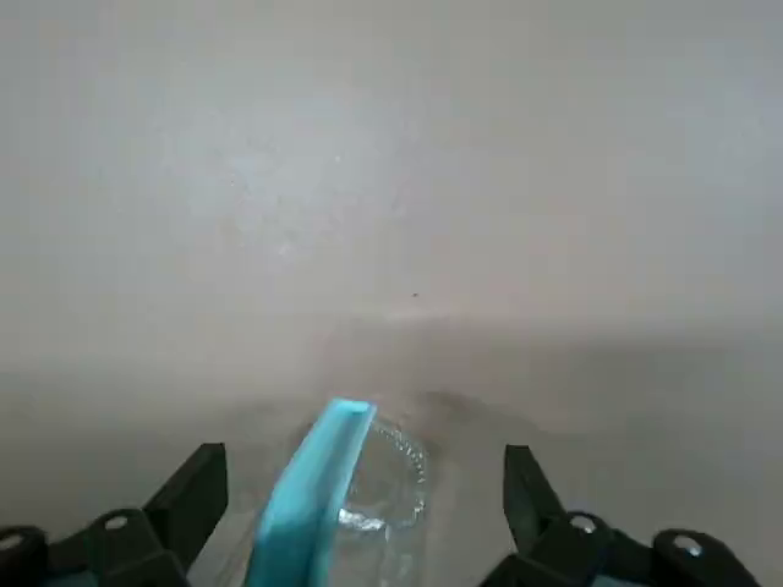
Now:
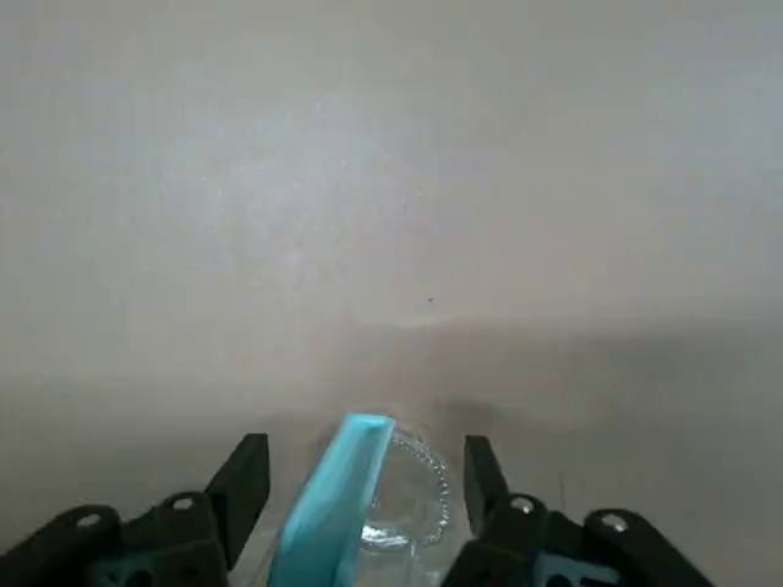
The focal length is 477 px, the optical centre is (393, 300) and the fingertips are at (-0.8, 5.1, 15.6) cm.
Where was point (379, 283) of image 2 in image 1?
[368, 277]
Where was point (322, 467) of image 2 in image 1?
[302, 451]
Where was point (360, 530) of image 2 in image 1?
[336, 517]
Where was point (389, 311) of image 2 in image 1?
[376, 304]
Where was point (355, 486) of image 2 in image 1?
[334, 472]
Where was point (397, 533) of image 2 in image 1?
[372, 517]
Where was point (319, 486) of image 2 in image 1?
[298, 471]
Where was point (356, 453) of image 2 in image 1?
[337, 438]
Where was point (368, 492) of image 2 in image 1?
[347, 478]
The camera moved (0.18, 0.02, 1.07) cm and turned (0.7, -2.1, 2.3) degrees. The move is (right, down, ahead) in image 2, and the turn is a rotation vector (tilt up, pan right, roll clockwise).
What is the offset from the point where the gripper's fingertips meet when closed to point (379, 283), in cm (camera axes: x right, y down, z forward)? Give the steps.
Match in image 1: (368, 277)
Lens distortion: small
Corrected for the turn = (368, 277) rotated by (-0.7, 2.1, -2.3) degrees = (385, 284)
Shift in x = 385 - 379 = 6 px, too small to triangulate
Depth: about 25.3 cm
Right of the camera = (x - centre x) * depth / focal length = (379 - 393) * 25.3 / 477 = -0.7 cm
Down from the camera = (y - centre y) * depth / focal length = (283 - 300) * 25.3 / 477 = -0.9 cm
Offset = (right, down, depth) - fingertips = (-0.7, -0.9, 25.3) - (-0.8, 5.1, 15.6) = (0.1, -6.0, 9.7) cm
Between the fingers? no
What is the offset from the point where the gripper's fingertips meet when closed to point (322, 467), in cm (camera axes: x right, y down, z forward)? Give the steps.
Match in image 1: (302, 451)
Lens distortion: small
Corrected for the turn = (302, 451) rotated by (-0.7, 2.1, -2.3) degrees = (326, 460)
Shift in y = 460 - 467 = -7 px, too small to triangulate
Depth: about 17.9 cm
Right of the camera = (x - centre x) * depth / focal length = (322 - 393) * 17.9 / 477 = -2.7 cm
Down from the camera = (y - centre y) * depth / focal length = (467 - 300) * 17.9 / 477 = 6.3 cm
Offset = (right, down, depth) - fingertips = (-2.7, 6.3, 17.9) - (-0.8, 5.1, 15.6) = (-1.9, 1.2, 2.3) cm
Between the fingers? no
